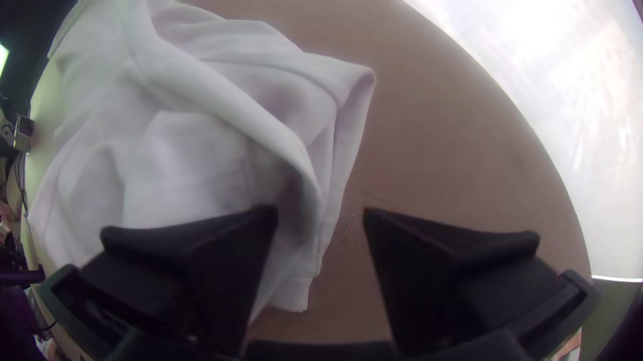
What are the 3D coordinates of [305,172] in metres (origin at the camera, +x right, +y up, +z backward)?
(-0.007, -0.008, -0.098)

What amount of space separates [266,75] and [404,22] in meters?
0.13

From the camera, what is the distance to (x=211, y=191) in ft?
0.33

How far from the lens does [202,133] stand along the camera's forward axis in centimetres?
10.3

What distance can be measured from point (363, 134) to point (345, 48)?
67mm

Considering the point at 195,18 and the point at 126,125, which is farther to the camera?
the point at 195,18

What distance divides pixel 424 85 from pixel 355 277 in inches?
5.29

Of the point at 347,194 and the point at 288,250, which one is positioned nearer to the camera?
the point at 288,250

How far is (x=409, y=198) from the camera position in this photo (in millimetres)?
131

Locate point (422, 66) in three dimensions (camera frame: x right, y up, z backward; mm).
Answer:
(74, 64, -149)

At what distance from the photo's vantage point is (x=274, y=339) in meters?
0.12

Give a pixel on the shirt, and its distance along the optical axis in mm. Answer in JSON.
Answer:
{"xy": [193, 161], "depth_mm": 102}

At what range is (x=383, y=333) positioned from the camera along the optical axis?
0.11m

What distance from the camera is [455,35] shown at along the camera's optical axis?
158 mm

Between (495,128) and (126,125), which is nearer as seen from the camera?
(126,125)

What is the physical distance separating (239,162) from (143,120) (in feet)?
0.25

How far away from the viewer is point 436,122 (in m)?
0.14

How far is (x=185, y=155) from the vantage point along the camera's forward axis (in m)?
0.10
